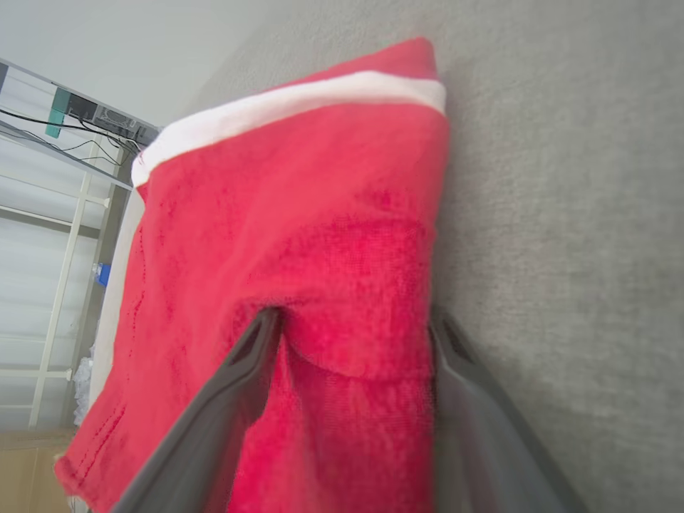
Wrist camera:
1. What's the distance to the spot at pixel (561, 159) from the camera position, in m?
The camera is separated from the spot at pixel (561, 159) by 0.082 meters.
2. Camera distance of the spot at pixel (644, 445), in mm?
The spot at pixel (644, 445) appears at a camera distance of 58 millimeters.
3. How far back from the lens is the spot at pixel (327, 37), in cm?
In camera coordinates, the spot at pixel (327, 37) has a depth of 19.7 centimeters.
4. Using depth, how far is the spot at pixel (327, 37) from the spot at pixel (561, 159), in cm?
The spot at pixel (561, 159) lies at a distance from the spot at pixel (327, 37) of about 16.6 centimeters.
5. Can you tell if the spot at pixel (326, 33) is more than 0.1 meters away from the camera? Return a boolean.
true
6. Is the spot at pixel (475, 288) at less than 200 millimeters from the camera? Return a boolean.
true
